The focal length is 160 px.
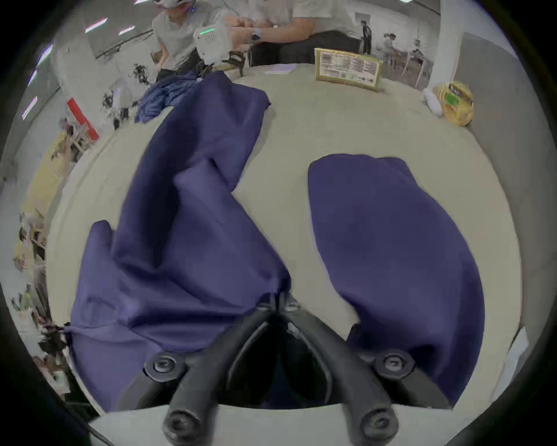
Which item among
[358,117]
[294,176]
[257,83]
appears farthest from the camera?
[257,83]

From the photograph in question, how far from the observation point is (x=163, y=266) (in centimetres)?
18.9

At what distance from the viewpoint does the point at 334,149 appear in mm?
160

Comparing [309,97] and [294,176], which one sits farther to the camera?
[309,97]

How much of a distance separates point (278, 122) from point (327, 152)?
86mm

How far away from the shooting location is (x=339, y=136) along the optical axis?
170 millimetres

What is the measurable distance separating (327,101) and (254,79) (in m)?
0.249

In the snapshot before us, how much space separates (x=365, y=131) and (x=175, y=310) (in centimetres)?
34.0

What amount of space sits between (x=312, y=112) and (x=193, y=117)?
0.200 metres

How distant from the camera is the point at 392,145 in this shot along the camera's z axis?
15.9 centimetres

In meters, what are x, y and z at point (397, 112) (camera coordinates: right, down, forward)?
(0.220, -0.204, 0.206)

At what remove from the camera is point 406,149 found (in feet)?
0.512

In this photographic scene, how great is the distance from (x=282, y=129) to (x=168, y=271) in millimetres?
240

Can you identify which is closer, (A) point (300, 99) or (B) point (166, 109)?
(A) point (300, 99)

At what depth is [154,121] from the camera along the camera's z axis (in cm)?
29.4

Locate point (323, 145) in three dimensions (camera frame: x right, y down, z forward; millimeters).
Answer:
(49, -86, 164)

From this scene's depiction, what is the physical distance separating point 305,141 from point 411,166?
130 mm

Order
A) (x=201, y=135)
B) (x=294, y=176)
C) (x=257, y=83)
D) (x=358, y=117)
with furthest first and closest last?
(x=257, y=83) → (x=201, y=135) → (x=358, y=117) → (x=294, y=176)

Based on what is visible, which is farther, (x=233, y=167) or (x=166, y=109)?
(x=166, y=109)

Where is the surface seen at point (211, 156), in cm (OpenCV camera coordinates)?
(-10.4, -10.5, 23.2)

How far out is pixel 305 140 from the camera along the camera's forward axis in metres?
0.170

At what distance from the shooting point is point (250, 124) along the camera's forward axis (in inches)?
9.35

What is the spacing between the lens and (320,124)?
185 millimetres
